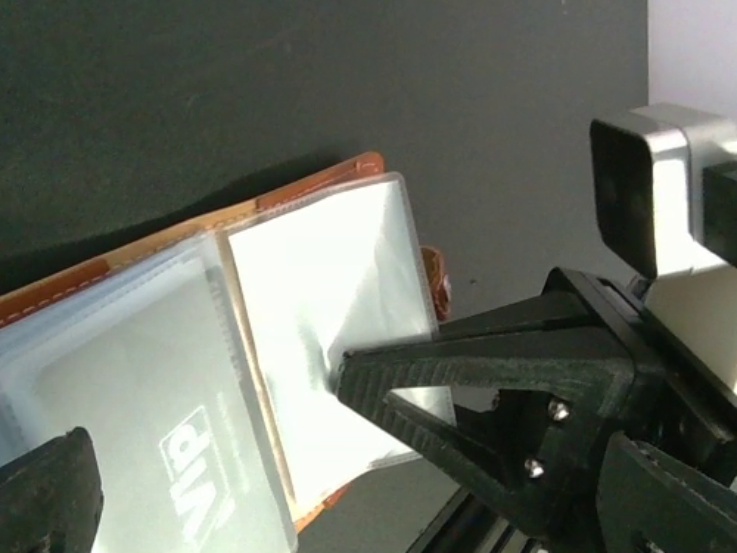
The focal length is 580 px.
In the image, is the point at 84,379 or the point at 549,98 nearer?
the point at 84,379

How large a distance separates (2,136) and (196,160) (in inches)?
1.77

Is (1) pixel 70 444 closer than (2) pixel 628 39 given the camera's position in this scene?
Yes

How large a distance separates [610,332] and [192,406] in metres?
0.119

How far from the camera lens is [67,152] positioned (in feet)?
0.376

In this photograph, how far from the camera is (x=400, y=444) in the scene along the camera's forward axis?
0.187m

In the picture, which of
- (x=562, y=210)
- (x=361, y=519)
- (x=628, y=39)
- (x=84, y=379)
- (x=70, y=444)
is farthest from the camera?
(x=628, y=39)

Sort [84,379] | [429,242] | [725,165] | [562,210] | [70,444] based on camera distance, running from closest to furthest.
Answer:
[70,444]
[84,379]
[725,165]
[429,242]
[562,210]

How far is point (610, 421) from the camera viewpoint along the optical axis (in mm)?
158

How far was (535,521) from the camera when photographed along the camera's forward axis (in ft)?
0.563

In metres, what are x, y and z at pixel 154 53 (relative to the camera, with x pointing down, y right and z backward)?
(-0.051, -0.049, -0.130)

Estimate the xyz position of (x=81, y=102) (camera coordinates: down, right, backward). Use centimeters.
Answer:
(-3.6, -5.9, -11.7)

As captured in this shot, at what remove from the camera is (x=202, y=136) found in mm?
142

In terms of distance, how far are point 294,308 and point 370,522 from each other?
10.2cm

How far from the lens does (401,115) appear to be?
215 mm

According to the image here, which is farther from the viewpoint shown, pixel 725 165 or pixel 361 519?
pixel 361 519

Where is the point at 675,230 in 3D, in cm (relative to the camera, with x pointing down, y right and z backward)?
(-1.2, 7.8, -15.0)

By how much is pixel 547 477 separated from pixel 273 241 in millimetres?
103

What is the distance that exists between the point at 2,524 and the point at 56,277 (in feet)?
0.172

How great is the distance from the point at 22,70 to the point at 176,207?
43 mm

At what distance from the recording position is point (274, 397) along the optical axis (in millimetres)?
155

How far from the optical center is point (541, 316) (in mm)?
183

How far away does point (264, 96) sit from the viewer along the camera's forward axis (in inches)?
6.24
